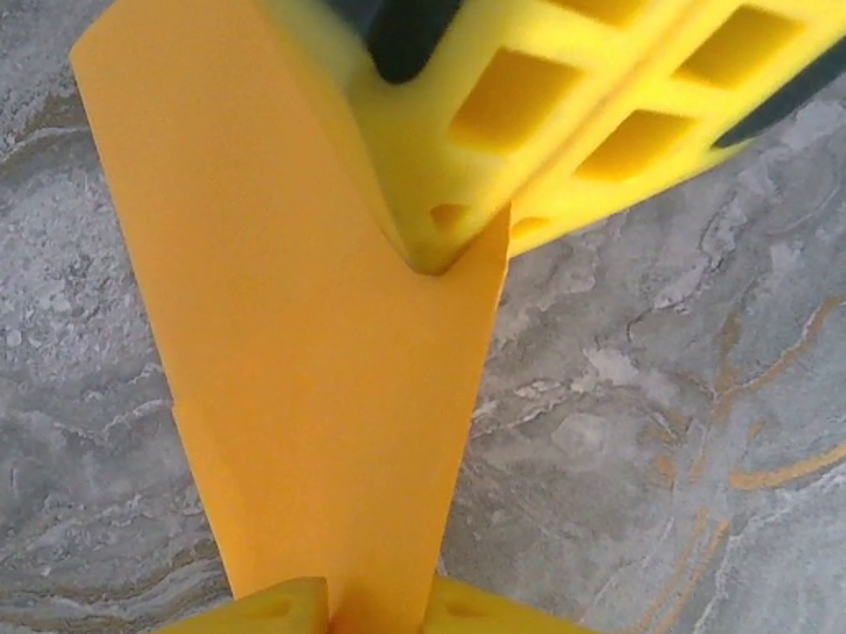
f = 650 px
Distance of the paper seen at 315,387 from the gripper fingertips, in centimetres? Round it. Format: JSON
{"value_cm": 4}

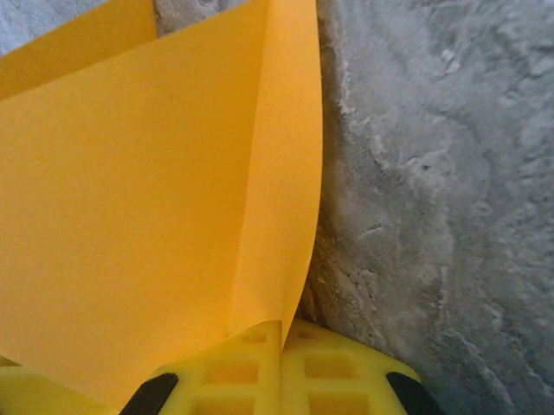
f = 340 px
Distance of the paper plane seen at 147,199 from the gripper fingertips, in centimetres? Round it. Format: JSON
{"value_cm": 5}

